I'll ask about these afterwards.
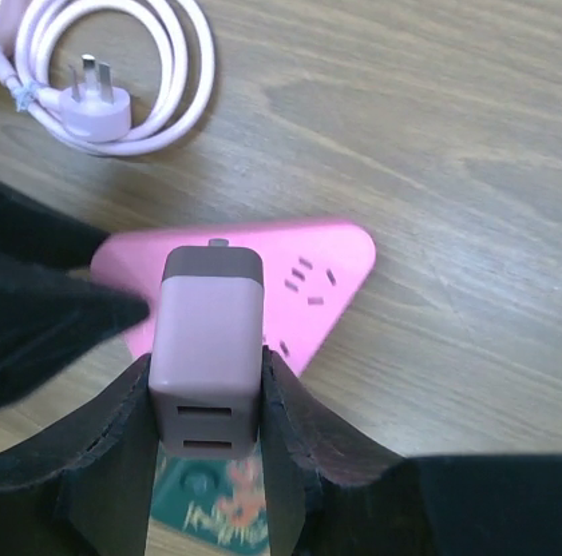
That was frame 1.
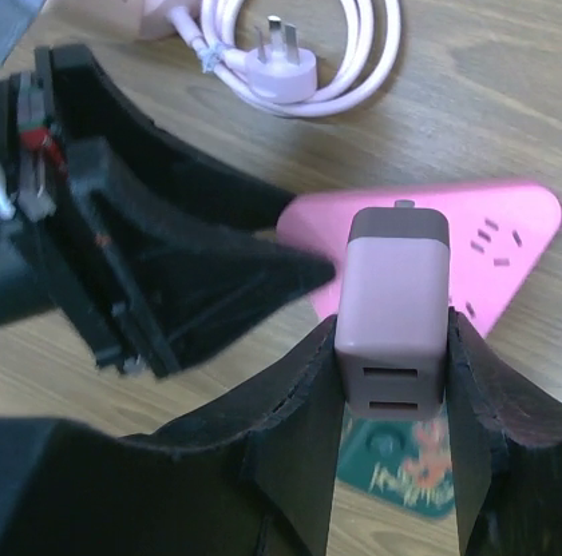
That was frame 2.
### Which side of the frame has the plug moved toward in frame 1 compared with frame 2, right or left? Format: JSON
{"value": "left"}

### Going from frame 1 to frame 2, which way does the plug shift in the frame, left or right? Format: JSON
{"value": "right"}

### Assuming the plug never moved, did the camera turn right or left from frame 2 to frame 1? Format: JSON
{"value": "right"}

